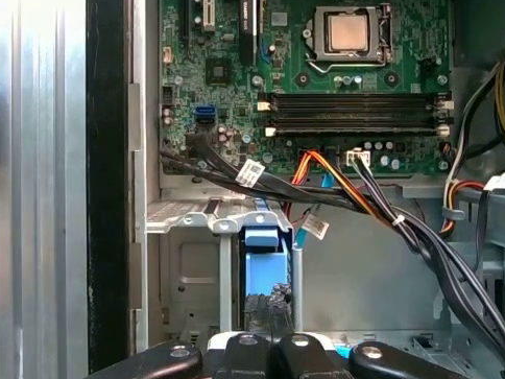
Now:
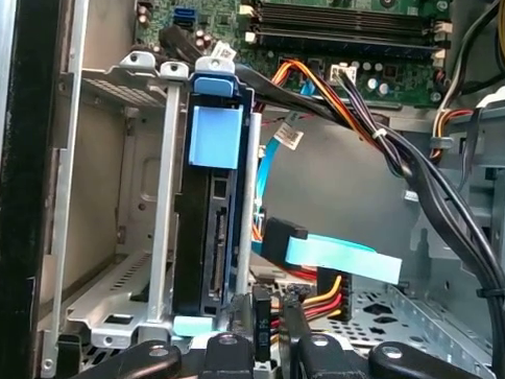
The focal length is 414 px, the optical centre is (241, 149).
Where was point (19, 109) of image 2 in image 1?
[99, 284]
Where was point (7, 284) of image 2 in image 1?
out of view
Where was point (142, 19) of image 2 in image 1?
[167, 120]
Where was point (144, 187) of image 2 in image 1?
[181, 270]
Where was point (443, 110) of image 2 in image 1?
[452, 180]
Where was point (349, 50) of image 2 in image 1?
[361, 134]
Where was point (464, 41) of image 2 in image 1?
[465, 113]
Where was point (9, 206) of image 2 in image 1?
[99, 367]
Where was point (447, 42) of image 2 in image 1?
[450, 118]
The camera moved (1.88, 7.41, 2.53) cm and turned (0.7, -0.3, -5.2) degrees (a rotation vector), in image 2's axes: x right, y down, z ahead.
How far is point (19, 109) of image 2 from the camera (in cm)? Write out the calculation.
In image 1: (99, 284)
Lens distortion: small
Without the rotation = (99, 284) rotated by (-0.7, 0.3, 5.2) degrees = (89, 276)
Shift in y = 276 - 109 = 167 px
Pixels from centre = 276 - 149 = 127 px
Depth = (focal length * move down - pixels from centre * move ahead) / shift = (414 * 7.41 - 127 * 2.53) / 167 = (3067.74 - 321.31) / 167 = 2746.43 / 167 = 16.4 cm
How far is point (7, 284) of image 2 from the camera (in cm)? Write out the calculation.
In image 1: out of view, so can't triangulate
Depth ≈ 16.3 cm
